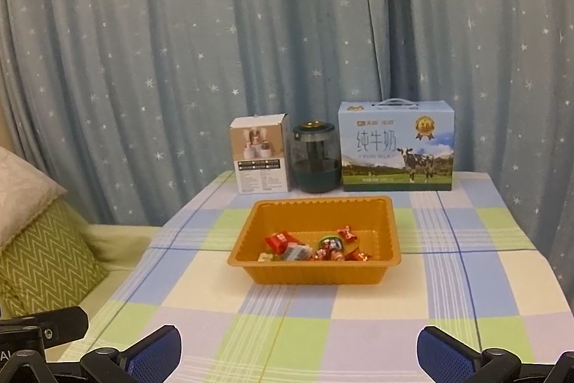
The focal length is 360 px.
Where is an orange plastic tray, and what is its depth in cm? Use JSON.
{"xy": [312, 218], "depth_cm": 73.3}
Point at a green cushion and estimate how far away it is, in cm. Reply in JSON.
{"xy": [48, 269], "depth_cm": 105.0}
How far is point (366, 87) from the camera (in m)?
0.901
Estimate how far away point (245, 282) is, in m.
0.635
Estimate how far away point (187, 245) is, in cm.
76.1
